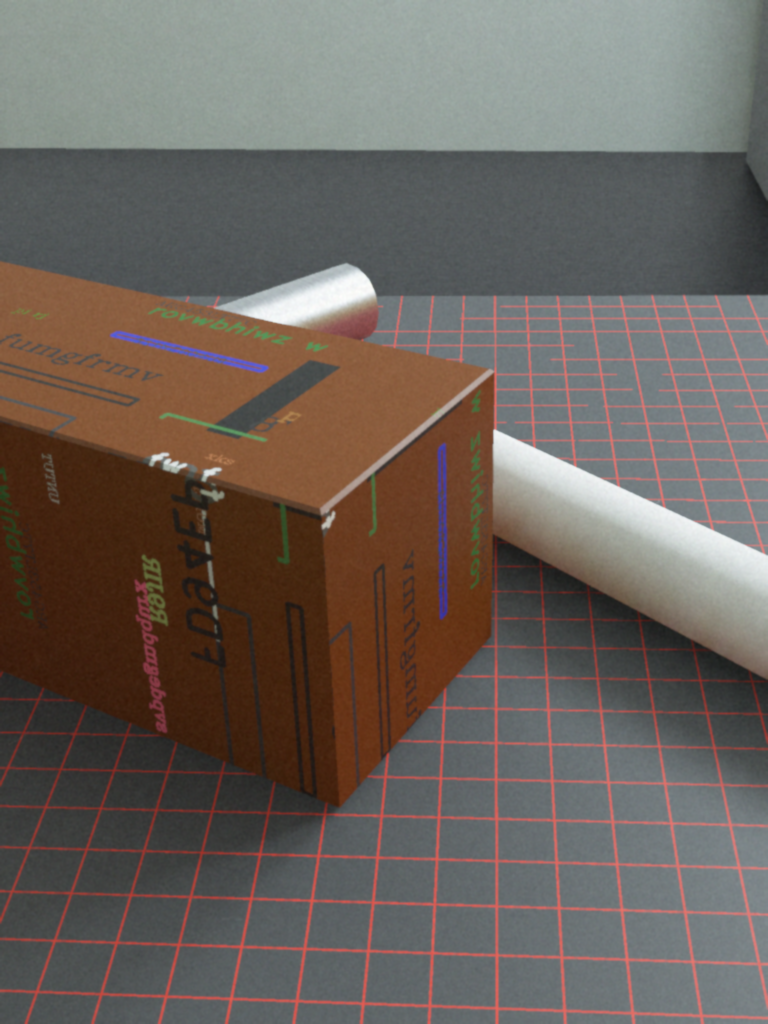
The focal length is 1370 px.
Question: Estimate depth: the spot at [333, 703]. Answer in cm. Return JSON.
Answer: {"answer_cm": 26.6}

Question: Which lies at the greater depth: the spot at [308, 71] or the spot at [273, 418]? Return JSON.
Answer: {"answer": "spot at [308, 71]"}

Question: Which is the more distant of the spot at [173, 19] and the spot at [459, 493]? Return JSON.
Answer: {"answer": "spot at [173, 19]"}

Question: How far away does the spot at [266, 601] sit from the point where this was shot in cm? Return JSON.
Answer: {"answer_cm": 26.3}

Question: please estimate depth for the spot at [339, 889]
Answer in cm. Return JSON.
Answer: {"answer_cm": 26.2}

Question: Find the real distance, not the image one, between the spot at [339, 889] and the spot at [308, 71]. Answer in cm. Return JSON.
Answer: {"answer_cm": 316.1}

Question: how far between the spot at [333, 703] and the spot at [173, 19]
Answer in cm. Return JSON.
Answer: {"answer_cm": 319.5}

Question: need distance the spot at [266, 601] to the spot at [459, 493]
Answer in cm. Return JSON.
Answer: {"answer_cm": 5.3}

